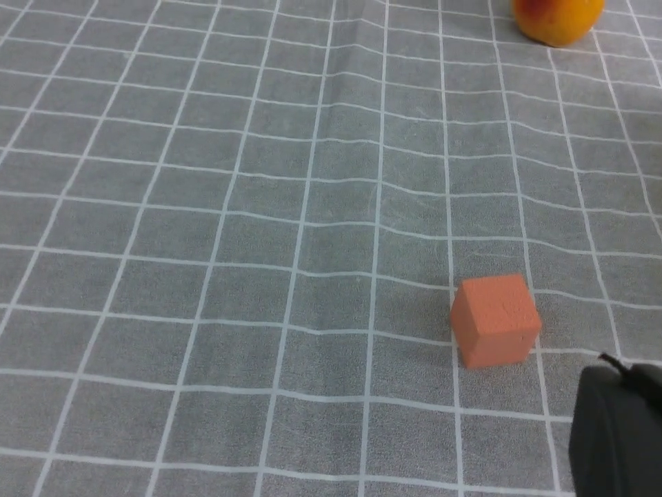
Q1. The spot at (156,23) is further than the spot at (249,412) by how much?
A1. 21.2 cm

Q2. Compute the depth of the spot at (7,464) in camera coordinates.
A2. 29.2 cm

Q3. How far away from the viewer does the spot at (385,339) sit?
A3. 34.3 cm

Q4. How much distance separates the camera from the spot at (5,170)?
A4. 41.0 cm

